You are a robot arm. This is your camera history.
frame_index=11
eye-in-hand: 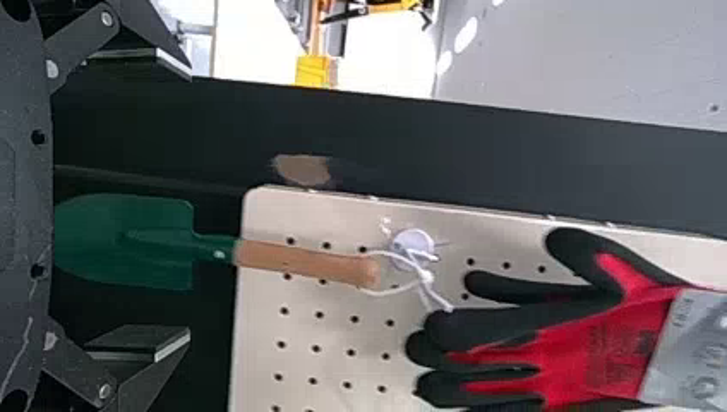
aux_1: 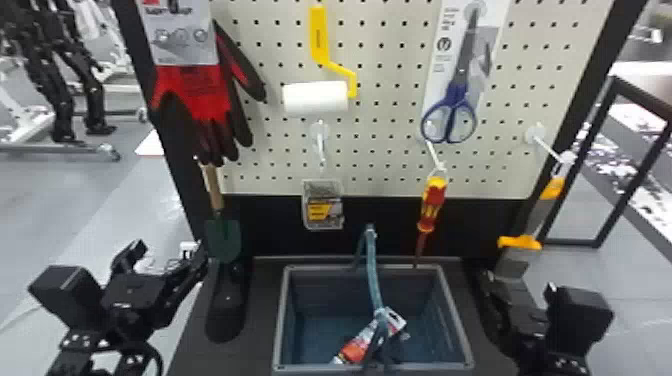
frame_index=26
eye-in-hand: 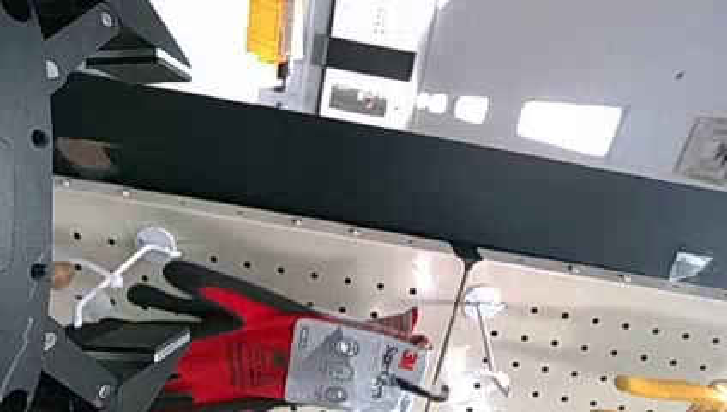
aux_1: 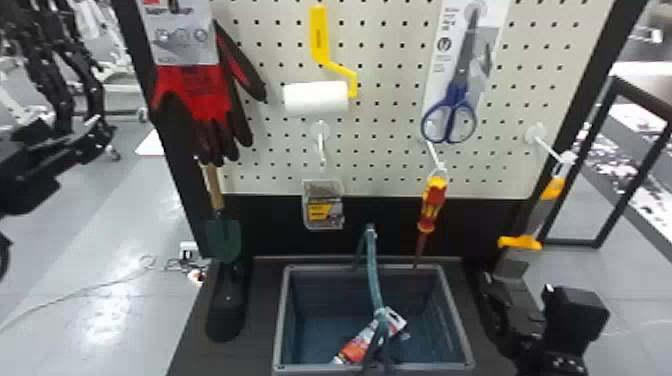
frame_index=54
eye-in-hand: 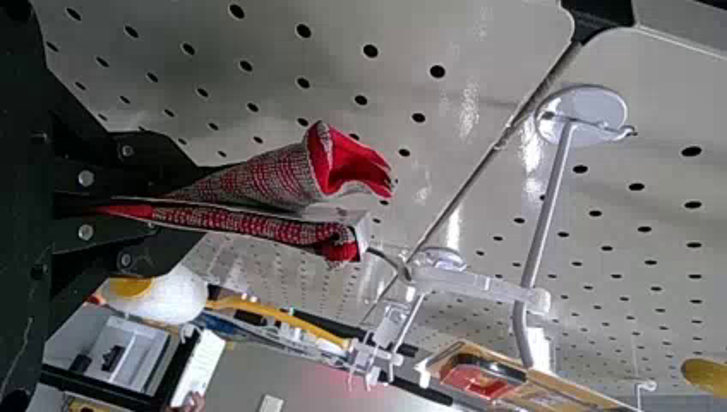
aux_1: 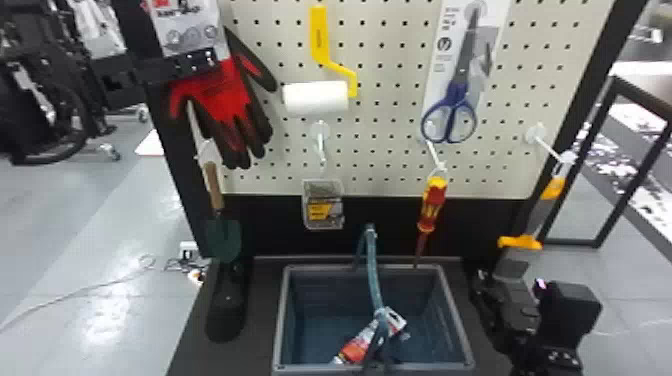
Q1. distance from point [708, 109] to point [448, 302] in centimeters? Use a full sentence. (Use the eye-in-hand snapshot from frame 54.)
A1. The segment joining point [708, 109] and point [448, 302] has a length of 31.7 centimetres.

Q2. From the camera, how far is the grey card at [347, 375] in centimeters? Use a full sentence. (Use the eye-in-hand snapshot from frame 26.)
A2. The camera sees the grey card at [347, 375] at a depth of 24.0 centimetres.

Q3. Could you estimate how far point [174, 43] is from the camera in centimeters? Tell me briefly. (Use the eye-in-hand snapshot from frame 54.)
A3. The distance between the lens and point [174, 43] is 17.7 centimetres.

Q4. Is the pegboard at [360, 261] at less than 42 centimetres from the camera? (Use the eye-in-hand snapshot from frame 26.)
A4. yes

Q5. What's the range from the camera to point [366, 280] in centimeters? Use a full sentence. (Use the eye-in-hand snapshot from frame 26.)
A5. Judging by eye, point [366, 280] is 32.4 centimetres from the camera.

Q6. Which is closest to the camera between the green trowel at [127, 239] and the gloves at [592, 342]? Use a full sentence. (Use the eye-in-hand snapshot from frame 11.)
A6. Of the gloves at [592, 342] and the green trowel at [127, 239], the one nearer the lens is the gloves.

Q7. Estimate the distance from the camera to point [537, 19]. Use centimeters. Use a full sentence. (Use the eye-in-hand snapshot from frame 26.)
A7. The estimated depth of point [537, 19] from the camera is 31.6 centimetres.

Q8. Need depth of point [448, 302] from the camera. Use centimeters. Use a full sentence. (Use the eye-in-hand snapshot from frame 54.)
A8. Judging by eye, point [448, 302] is 41.7 centimetres from the camera.

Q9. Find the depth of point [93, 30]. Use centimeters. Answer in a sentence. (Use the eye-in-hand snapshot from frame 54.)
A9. The distance from the camera to point [93, 30] comes out to 18.3 centimetres.

